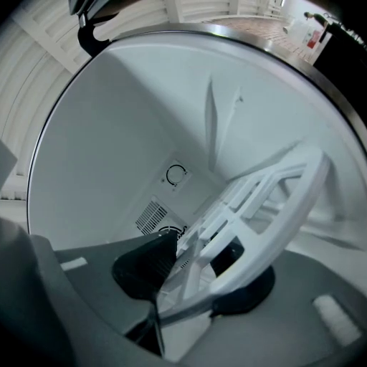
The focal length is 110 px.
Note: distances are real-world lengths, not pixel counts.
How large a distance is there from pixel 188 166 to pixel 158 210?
12.1 centimetres

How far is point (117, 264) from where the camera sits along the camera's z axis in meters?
0.044

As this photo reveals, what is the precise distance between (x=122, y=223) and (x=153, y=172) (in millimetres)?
164

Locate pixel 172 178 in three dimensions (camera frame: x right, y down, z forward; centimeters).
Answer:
(-2.3, -1.0, 24.1)

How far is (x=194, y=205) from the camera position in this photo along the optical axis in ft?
0.748

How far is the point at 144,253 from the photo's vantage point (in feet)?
0.193

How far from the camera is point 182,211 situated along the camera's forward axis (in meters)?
0.233

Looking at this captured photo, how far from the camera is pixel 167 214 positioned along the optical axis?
24.1 centimetres

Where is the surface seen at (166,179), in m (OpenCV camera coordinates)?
(-0.038, -0.009, 0.245)

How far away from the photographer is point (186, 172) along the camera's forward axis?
9.27 inches

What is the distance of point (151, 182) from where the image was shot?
252 mm

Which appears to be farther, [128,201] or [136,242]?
[128,201]

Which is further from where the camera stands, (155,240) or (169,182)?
(169,182)

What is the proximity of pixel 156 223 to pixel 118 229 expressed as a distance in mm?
126

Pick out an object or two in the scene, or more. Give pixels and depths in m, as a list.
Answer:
- vent (153, 214): 0.249 m

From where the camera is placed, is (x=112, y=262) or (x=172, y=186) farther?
(x=172, y=186)

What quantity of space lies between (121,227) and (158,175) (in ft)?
0.579

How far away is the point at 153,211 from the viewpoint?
0.250 metres
